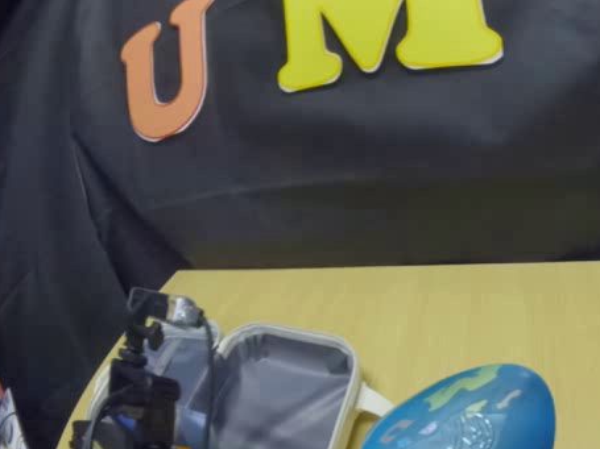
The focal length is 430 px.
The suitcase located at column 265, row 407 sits 49.5 centimetres from the camera.
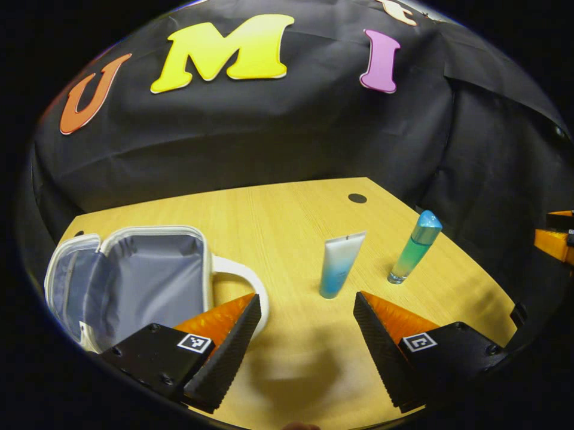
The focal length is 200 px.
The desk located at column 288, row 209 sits 42.8 centimetres from the camera.
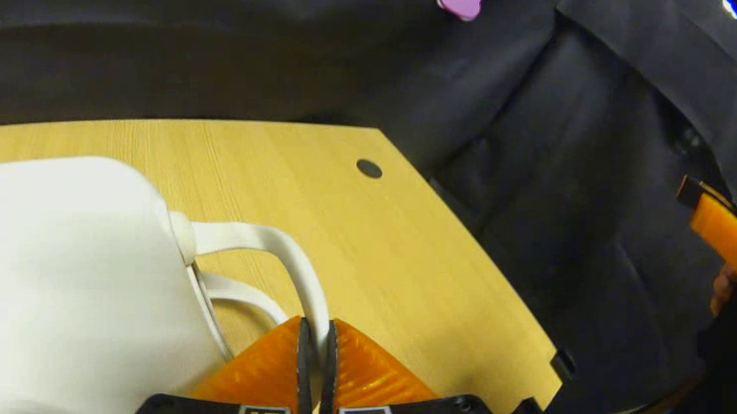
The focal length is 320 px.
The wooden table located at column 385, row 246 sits 44.8 centimetres from the camera.
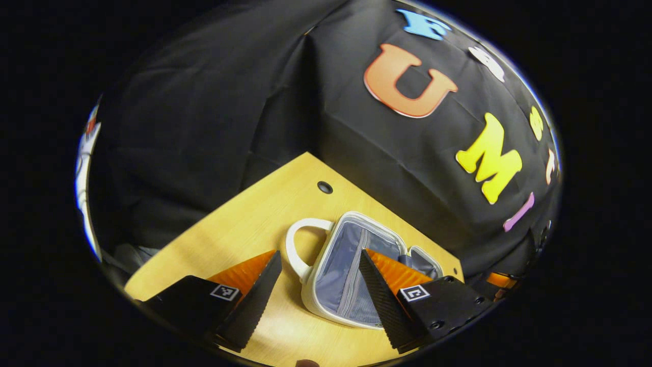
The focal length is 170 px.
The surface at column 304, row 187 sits 41.7 centimetres from the camera.
